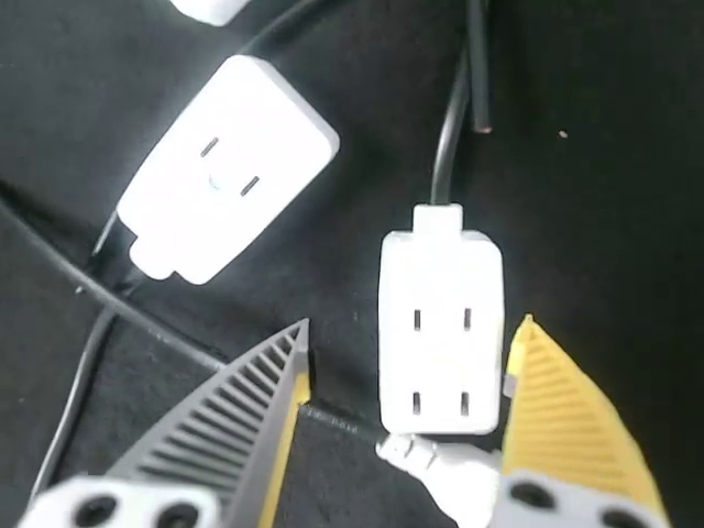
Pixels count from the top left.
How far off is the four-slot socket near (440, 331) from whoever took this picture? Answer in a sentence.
The image puts the four-slot socket near (440, 331) at a depth of 11.5 centimeters.
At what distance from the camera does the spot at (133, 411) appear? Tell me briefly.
The depth of the spot at (133, 411) is 15.1 centimeters.
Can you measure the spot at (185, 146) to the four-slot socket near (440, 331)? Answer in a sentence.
The distance from the spot at (185, 146) to the four-slot socket near (440, 331) is 7.1 centimeters.
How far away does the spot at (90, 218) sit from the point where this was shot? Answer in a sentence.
The distance from the camera to the spot at (90, 218) comes out to 13.6 centimeters.
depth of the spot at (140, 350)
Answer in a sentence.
The camera sees the spot at (140, 350) at a depth of 14.5 centimeters.
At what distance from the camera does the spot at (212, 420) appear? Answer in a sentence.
The distance from the camera to the spot at (212, 420) is 9.3 centimeters.
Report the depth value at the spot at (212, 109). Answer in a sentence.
Relative to the camera, the spot at (212, 109) sits at a depth of 10.8 centimeters.
